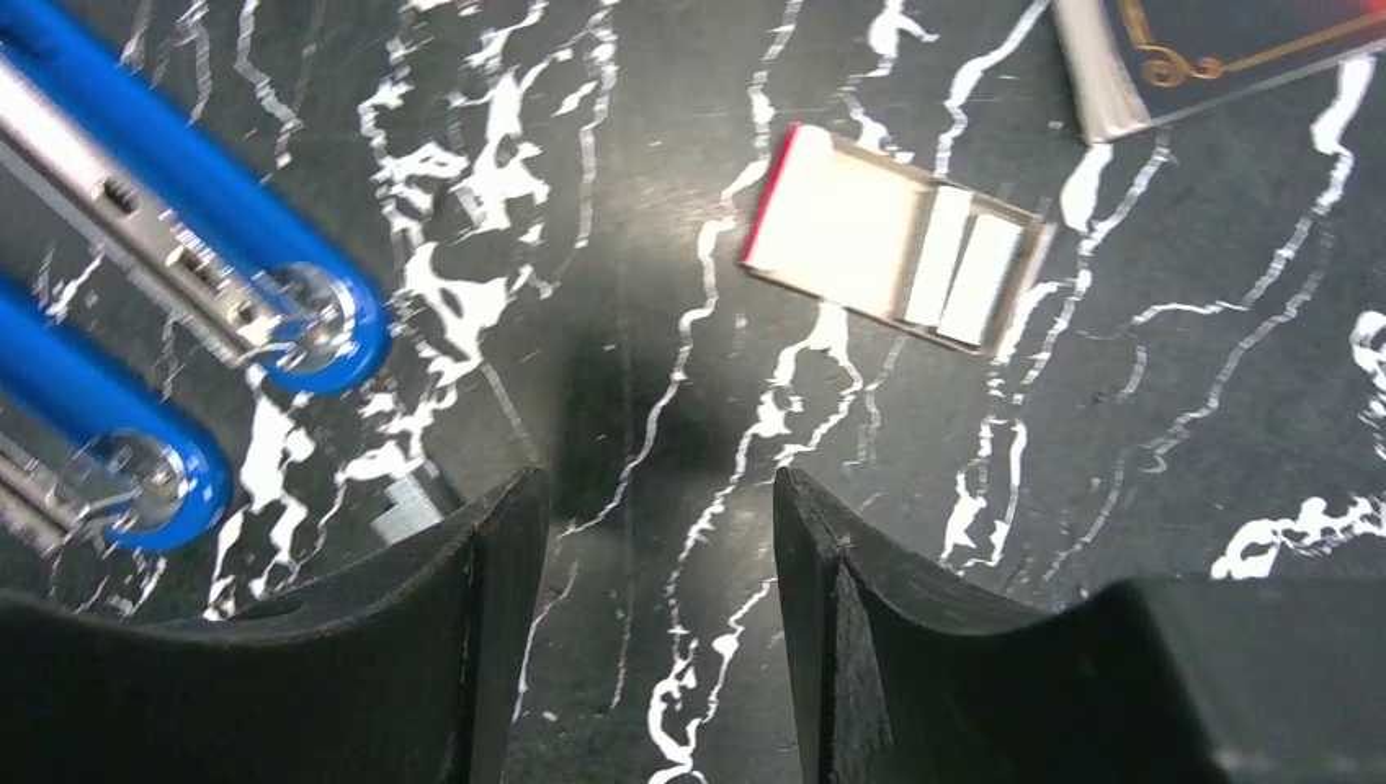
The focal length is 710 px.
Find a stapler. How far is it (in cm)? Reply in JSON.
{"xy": [214, 245], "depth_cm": 16.6}
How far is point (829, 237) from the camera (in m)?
0.192
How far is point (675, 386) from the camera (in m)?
0.199
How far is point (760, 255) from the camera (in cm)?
18.5
